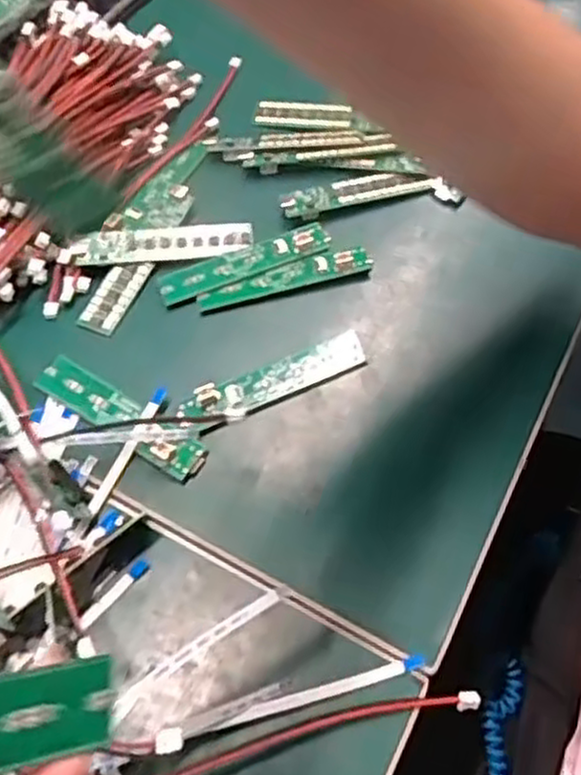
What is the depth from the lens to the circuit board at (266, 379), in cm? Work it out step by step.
Edge pixels: (183, 415), (364, 348)
Physical size parallel to the image plane ≈ 8.5 cm
Size in pixels = √((364 - 183)² + (415 - 348)²) = 193 px
Focal length ≈ 740 px
Depth = focal length · physical size / size in pixels = 740 · 8.5 / 193 = 32.6 cm
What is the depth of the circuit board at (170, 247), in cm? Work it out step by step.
Edge pixels: (64, 251), (253, 239)
Physical size parallel to the image plane ≈ 9.2 cm
Size in pixels = √((253 - 64)² + (251 - 239)²) = 189 px
Depth = focal length · physical size / size in pixels = 740 · 9.2 / 189 = 36.0 cm
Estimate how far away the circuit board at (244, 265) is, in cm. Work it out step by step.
Edge pixels: (159, 294), (327, 236)
Physical size parallel to the image plane ≈ 8.6 cm
Size in pixels = √((327 - 159)² + (294 - 236)²) = 178 px
Depth = focal length · physical size / size in pixels = 740 · 8.6 / 178 = 35.8 cm
